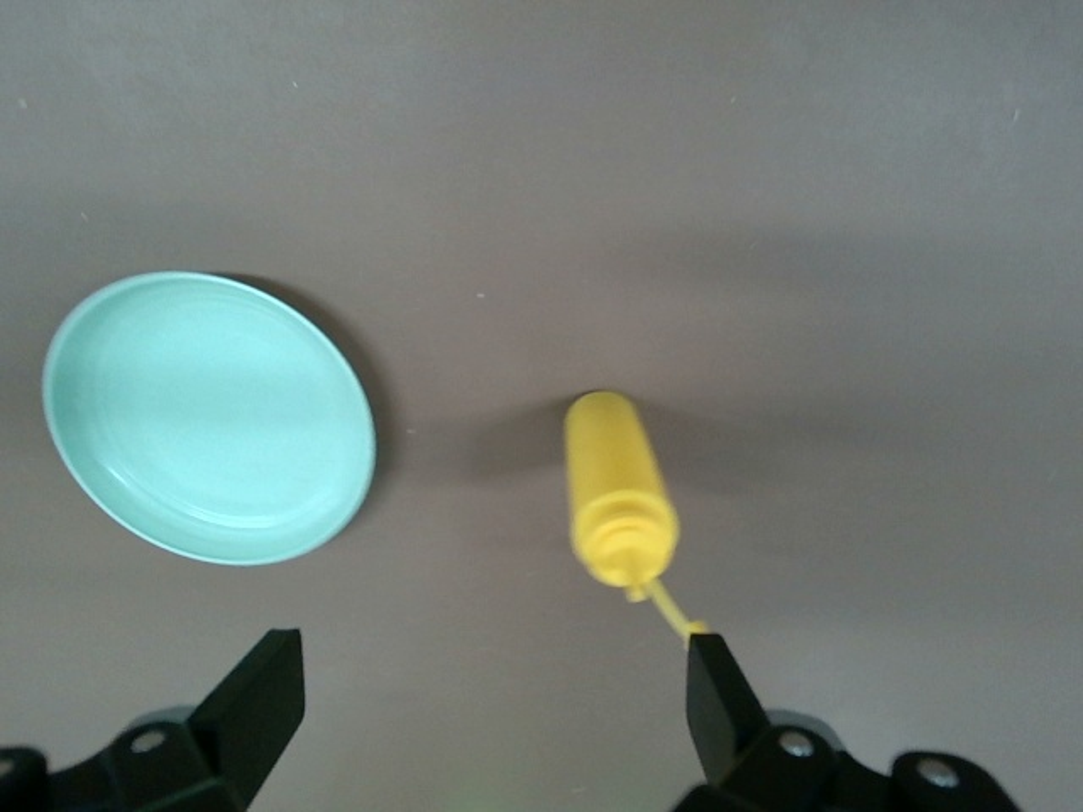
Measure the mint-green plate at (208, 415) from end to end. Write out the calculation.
Actual size ≈ 20.1 cm
Endpoints: (53, 340), (365, 496)
Size in the image = √((365 - 53)² + (496 - 340)²) = 349 px
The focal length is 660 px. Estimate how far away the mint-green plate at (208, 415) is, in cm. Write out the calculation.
Distance from the camera = focal length × actual size / size in the image = 660 × 20.1 / 349 = 38.0 cm
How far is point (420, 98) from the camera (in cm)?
35.4
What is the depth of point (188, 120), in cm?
35.8
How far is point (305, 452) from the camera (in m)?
0.432
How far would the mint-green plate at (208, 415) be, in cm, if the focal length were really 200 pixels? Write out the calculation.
Distance from the camera = focal length × actual size / size in the image = 200 × 20.1 / 349 = 11.5 cm
